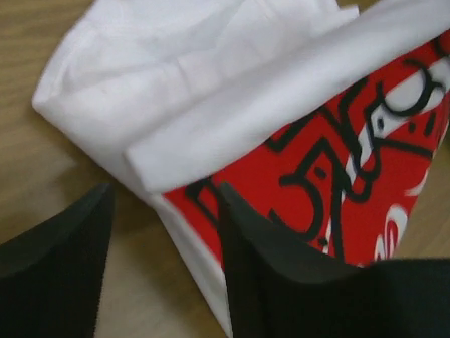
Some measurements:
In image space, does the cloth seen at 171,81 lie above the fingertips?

Yes.

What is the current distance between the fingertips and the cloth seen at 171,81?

~4 in.

